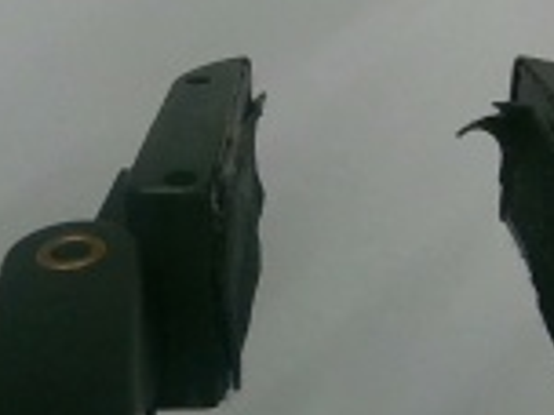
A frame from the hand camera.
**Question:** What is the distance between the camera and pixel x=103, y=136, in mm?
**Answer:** Pixel x=103, y=136 sits about 173 mm away.

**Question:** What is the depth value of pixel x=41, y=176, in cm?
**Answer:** Around 17.0 cm.

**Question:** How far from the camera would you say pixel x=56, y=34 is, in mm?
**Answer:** It's about 178 mm away.

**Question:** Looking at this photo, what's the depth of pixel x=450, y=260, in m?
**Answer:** Around 0.171 m.

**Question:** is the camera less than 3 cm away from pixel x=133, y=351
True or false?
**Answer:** false

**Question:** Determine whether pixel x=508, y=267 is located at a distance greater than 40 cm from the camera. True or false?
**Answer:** false

